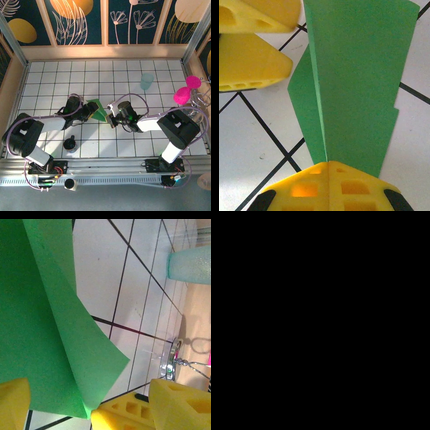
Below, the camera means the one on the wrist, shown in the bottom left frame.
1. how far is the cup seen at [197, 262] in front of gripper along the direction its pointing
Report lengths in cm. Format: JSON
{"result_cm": 27.9}
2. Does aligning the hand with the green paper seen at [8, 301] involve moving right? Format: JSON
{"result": false}
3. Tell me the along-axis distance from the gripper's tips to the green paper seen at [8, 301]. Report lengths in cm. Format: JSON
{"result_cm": 3.4}
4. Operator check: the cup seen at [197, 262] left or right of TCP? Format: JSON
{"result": "right"}
